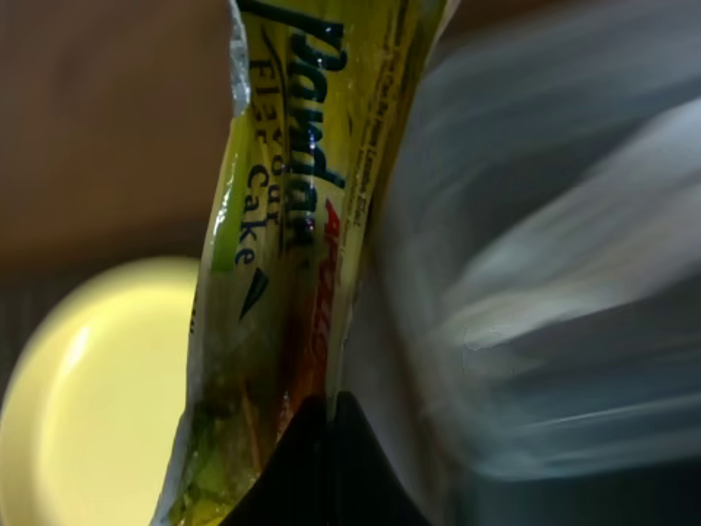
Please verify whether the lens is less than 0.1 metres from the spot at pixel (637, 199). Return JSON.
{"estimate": false}
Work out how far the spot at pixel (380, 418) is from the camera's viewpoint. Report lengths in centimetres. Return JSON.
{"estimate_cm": 22.8}
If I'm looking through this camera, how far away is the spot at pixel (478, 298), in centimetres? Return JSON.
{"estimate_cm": 22.3}
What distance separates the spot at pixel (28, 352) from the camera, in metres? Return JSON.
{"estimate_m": 0.229}
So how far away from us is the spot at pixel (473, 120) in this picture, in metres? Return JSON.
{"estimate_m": 0.235}
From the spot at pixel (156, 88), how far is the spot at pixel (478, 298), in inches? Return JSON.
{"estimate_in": 8.1}
